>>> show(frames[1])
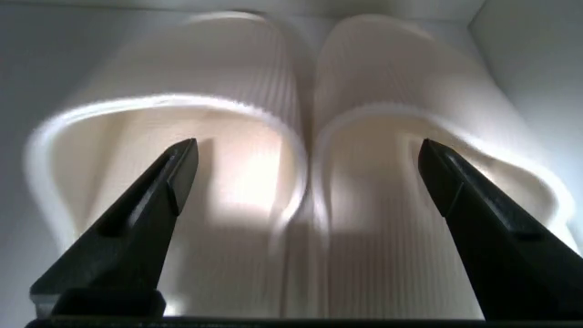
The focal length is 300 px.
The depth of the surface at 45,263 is twelve centimetres.
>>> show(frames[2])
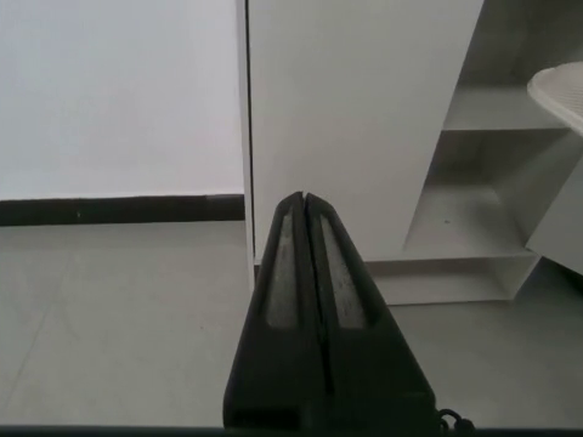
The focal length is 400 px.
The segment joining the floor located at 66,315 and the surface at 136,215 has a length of twenty-three centimetres.
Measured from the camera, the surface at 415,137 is forty-seven centimetres away.
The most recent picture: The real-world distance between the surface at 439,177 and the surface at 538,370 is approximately thirty-five centimetres.
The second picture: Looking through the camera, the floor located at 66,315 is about sixty-four centimetres away.
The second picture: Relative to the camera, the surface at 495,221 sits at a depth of sixty-seven centimetres.
